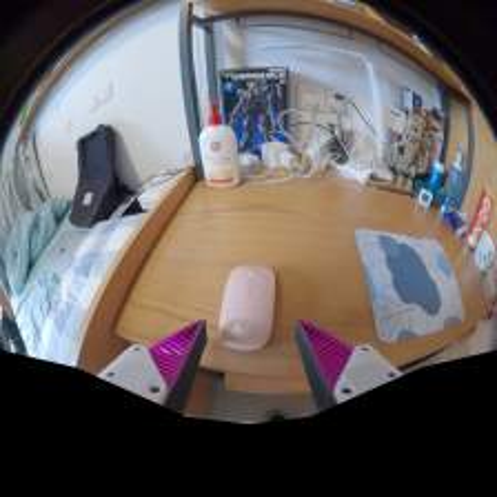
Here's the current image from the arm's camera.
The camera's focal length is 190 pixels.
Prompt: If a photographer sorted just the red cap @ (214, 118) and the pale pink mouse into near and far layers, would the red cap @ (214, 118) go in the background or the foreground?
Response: The background

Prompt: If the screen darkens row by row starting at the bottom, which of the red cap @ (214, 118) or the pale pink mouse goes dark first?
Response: The pale pink mouse

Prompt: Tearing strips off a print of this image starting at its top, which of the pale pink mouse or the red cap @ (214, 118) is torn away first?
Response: The red cap

